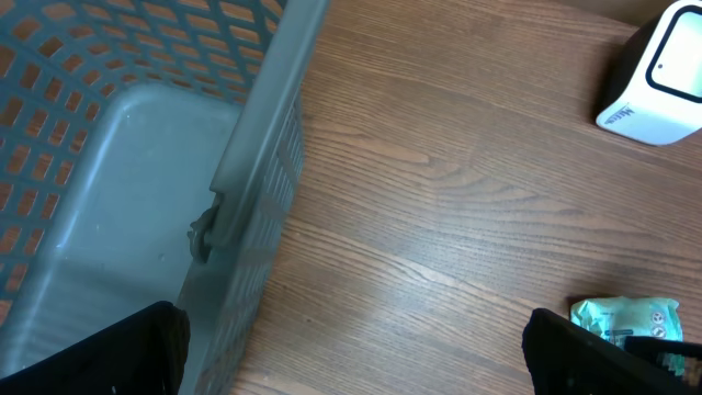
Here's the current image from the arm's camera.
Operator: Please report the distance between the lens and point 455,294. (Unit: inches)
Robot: 15.3 in
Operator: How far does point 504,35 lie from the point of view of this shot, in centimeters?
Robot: 44.3 cm
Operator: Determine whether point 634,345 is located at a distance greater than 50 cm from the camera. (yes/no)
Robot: No
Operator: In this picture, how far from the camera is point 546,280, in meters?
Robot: 0.391 m
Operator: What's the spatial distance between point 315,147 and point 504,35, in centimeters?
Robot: 27.5 cm
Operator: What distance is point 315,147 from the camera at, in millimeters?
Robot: 418 mm
